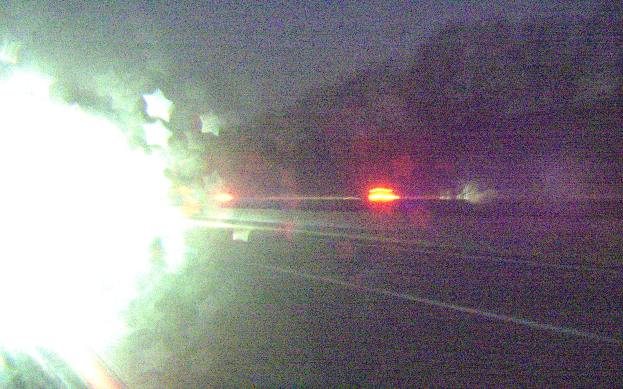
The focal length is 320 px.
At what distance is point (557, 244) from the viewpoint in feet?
25.6

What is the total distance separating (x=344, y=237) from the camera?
1176 cm

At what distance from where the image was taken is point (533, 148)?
32348 millimetres

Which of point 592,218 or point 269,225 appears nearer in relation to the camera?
point 592,218

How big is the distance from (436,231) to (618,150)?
1165 inches

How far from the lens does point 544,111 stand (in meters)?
42.4

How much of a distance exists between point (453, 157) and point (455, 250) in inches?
1512

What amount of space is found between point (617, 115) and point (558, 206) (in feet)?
141

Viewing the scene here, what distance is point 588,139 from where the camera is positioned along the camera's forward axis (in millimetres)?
31894

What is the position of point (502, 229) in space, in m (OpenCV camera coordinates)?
(5.18, 0.95, 8.59)

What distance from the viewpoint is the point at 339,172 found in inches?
1914

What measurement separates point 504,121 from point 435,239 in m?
44.5

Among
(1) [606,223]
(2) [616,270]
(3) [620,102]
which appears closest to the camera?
(2) [616,270]

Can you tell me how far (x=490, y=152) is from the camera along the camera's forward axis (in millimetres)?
35808

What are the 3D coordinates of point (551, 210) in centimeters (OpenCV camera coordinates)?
(621, 42, 820)

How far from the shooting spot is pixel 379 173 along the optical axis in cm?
4323

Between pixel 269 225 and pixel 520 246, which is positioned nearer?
pixel 520 246

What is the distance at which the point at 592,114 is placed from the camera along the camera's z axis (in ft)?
106

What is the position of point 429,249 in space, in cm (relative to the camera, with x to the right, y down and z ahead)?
(373, 166, 985)

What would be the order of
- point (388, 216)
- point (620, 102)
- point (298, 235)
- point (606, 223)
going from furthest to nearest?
point (620, 102), point (298, 235), point (388, 216), point (606, 223)

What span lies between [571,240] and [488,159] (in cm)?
3322

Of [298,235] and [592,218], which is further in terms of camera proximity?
[298,235]

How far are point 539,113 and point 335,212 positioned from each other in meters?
39.2
